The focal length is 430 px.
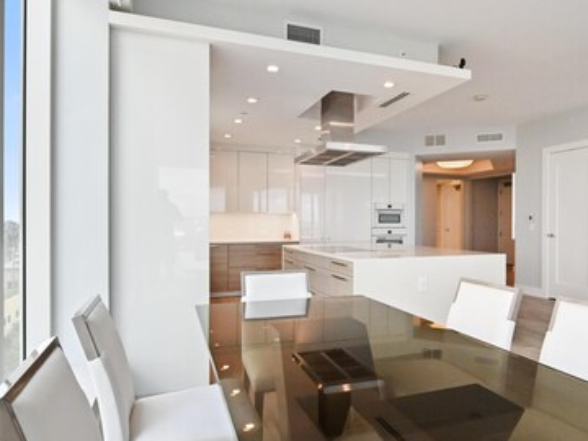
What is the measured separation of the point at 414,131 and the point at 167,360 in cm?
575

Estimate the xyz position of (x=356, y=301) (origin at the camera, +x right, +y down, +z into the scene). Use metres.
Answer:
(0.41, 0.52, 2.70)

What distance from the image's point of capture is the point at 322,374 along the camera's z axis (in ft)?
4.48

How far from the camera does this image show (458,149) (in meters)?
7.05

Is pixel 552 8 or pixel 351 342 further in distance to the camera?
pixel 552 8

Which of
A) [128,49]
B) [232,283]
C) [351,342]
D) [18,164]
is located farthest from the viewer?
[232,283]

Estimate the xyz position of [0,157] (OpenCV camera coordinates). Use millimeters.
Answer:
(-1088, -228, 1742)

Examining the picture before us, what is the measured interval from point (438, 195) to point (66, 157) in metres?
9.72

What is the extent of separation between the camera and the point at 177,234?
114 inches

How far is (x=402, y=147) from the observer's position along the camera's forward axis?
726cm

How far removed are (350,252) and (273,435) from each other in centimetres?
347

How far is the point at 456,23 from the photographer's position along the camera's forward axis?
3.33 m

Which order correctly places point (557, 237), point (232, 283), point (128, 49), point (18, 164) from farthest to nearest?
point (232, 283), point (557, 237), point (128, 49), point (18, 164)

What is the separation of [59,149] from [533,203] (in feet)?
20.3

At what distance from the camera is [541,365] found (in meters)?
1.39

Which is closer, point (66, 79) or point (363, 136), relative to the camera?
point (66, 79)

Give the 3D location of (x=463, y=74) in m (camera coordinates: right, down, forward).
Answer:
(1.42, -1.20, 3.53)

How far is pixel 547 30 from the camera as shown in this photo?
3.37 metres

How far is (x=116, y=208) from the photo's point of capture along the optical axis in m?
2.81

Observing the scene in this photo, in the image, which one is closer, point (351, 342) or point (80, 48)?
point (351, 342)

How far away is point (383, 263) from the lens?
3.64 meters

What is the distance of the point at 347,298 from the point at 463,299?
35.0 inches

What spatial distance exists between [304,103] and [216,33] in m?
1.75
